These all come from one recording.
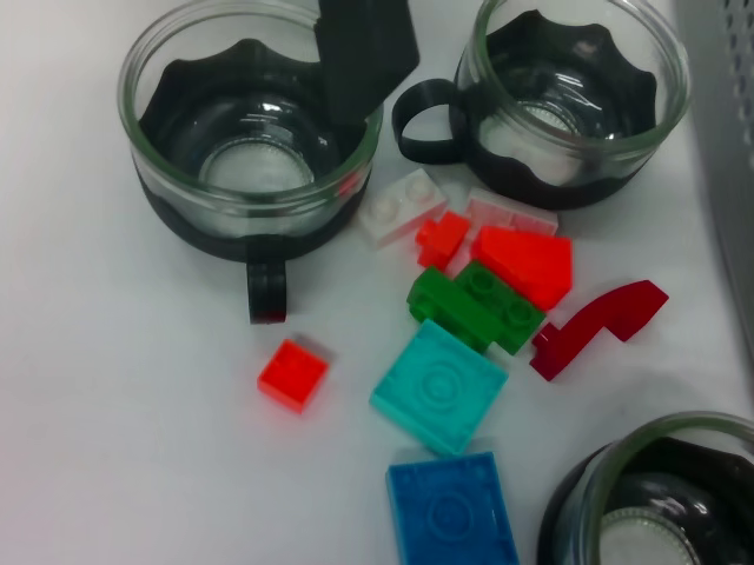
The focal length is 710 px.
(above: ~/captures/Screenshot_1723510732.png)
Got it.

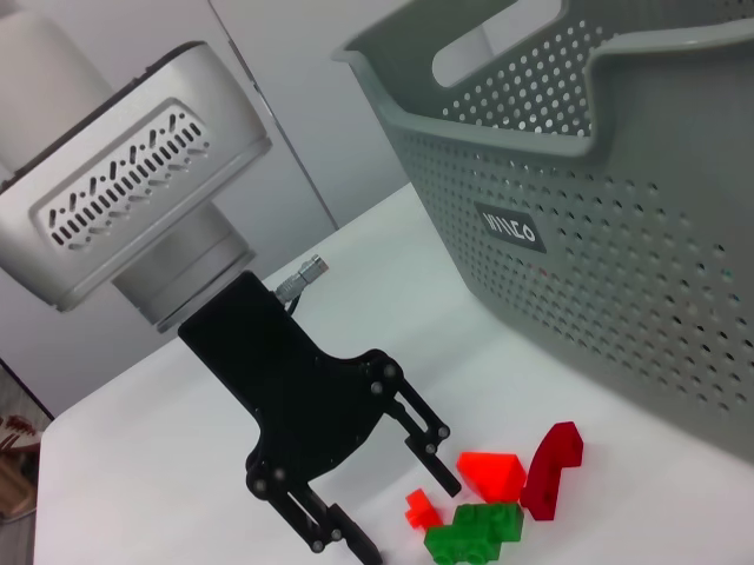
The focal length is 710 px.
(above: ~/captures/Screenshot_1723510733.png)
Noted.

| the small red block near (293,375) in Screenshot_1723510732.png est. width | 1.6 centimeters |
